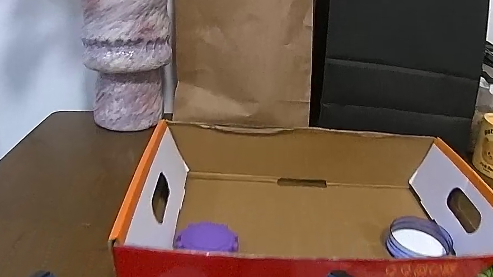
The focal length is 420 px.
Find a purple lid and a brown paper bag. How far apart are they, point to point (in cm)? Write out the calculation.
Purple lid: at (206, 236), depth ≈ 35.1 cm
Brown paper bag: at (243, 39), depth ≈ 57.4 cm
Offset in the image plane ≈ 25.1 cm
Depth offset = 57.4 − 35.1 = 22.3 cm
Total distance = √(offset in the image plane² + depth offset²) = √(25.1² + 22.3²) = 33.6 cm
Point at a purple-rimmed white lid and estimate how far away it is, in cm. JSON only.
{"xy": [418, 240], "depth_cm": 35.5}
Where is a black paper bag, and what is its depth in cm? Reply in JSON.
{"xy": [401, 33], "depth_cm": 49.8}
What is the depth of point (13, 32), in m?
0.671
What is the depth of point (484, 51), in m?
0.481
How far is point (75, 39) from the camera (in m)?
0.668
